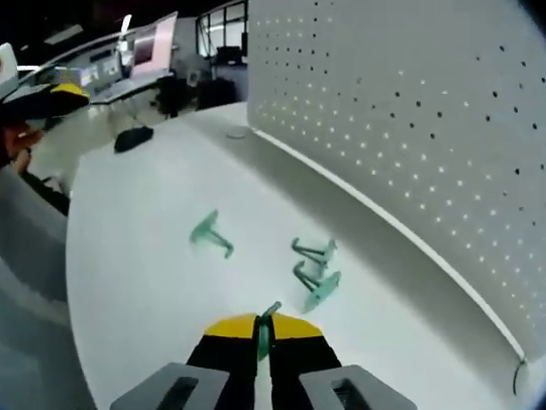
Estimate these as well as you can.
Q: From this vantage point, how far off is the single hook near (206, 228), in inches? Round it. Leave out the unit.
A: 8
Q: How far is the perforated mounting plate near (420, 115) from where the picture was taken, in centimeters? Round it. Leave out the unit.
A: 17
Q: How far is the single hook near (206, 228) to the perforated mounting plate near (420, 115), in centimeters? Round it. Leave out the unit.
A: 26
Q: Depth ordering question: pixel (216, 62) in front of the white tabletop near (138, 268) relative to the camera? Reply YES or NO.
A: NO
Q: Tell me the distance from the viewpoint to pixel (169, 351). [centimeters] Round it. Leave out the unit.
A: 13
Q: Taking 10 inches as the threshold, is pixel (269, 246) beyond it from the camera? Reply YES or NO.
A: NO
